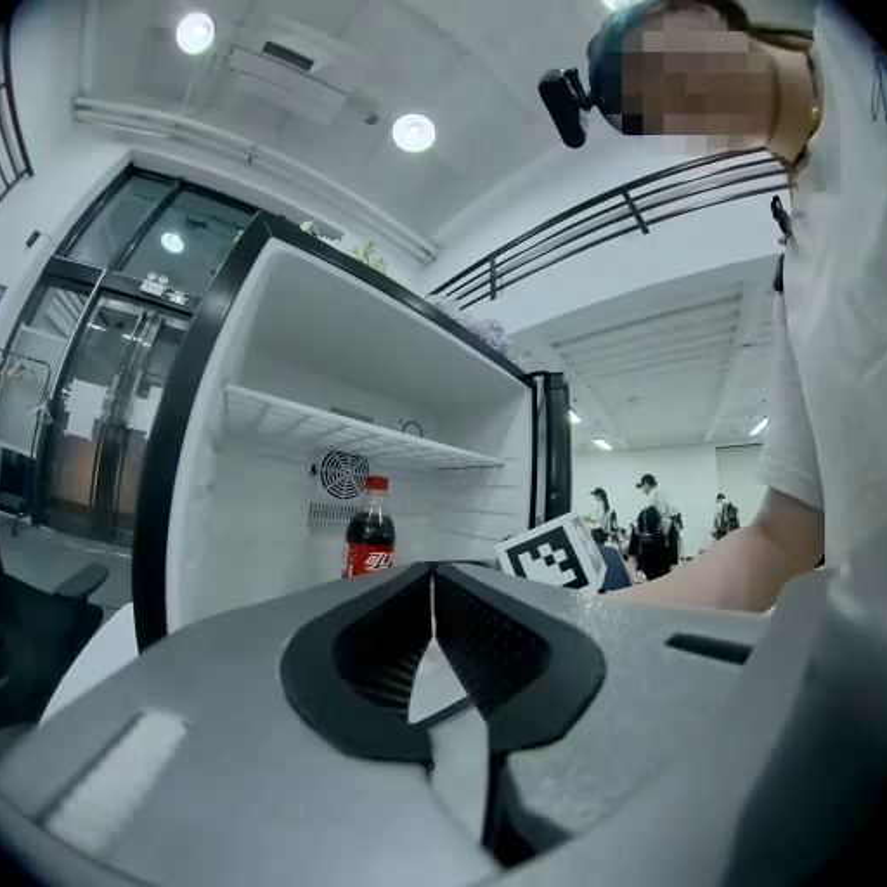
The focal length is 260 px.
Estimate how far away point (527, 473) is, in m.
0.365
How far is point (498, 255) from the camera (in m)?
2.586
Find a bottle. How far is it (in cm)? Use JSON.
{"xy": [373, 530], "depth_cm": 29.7}
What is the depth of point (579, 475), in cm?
538.1
